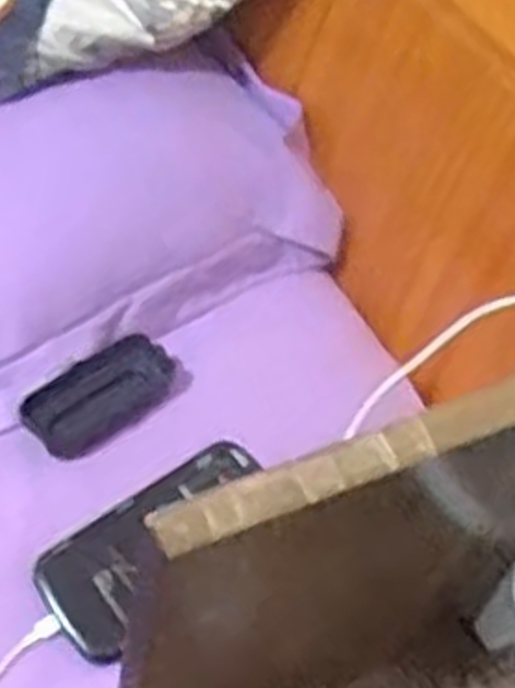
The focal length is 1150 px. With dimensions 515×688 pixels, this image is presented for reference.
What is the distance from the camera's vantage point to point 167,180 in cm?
89.4

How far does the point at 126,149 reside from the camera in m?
0.906

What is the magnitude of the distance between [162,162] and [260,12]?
0.475ft

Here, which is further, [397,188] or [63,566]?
[397,188]

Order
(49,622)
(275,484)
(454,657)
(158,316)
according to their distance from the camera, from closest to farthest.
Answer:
(275,484) → (454,657) → (49,622) → (158,316)

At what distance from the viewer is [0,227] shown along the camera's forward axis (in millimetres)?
878

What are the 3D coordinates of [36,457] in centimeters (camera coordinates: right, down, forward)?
(-15.4, 7.8, 80.0)

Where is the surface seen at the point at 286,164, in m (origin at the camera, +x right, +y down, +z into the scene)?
(0.023, -0.140, 0.886)

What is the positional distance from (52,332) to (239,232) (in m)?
0.159

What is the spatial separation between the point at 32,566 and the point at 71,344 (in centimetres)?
16.8

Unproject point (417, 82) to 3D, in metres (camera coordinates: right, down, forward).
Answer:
(0.114, -0.186, 0.812)

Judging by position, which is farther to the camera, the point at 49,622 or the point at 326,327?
the point at 326,327

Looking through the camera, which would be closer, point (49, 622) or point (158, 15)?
point (49, 622)

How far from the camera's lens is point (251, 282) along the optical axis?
90.0cm

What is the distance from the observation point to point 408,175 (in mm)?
848

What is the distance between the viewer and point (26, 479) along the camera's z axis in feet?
2.588

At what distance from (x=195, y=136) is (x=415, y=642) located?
485 millimetres

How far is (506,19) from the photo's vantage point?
73.7cm

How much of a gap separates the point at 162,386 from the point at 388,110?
10.36 inches

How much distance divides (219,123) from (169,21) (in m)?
0.089

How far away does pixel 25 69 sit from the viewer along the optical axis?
884mm

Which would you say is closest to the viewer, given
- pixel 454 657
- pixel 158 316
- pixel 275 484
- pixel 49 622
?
pixel 275 484

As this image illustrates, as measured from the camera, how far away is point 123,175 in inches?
35.47
